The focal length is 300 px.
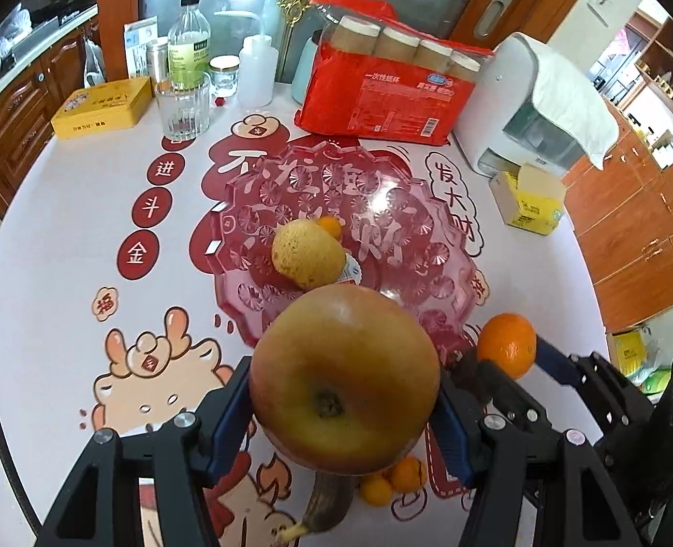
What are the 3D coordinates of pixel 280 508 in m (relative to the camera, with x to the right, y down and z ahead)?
(-0.054, 0.223, 0.215)

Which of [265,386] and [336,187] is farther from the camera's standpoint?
[336,187]

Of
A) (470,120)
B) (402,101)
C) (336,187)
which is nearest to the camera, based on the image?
(336,187)

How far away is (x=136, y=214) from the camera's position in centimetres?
30.5

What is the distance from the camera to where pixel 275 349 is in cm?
8.4

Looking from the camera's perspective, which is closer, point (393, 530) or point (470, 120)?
point (393, 530)

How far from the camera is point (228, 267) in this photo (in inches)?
9.71

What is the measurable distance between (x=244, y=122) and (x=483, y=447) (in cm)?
49.7

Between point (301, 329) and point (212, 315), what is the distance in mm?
234

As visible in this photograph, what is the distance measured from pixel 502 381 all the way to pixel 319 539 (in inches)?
9.38

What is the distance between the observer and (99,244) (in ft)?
0.904

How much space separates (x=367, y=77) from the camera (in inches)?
13.78

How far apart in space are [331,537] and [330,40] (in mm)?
577

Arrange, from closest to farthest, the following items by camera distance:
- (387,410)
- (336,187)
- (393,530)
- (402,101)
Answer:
(387,410) → (393,530) → (336,187) → (402,101)

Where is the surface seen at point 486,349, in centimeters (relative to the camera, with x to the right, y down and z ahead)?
(9.3, 4.6, 16.3)

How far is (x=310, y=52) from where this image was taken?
0.381 meters

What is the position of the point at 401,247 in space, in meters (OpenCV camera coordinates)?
(0.080, -0.032, 0.363)

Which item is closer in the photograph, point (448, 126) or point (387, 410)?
point (387, 410)

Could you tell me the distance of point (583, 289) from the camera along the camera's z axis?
0.487 metres

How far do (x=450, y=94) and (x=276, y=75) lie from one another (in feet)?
1.118

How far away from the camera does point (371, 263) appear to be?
0.358 metres

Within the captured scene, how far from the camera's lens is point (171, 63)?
341mm

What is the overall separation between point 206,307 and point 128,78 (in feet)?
1.621
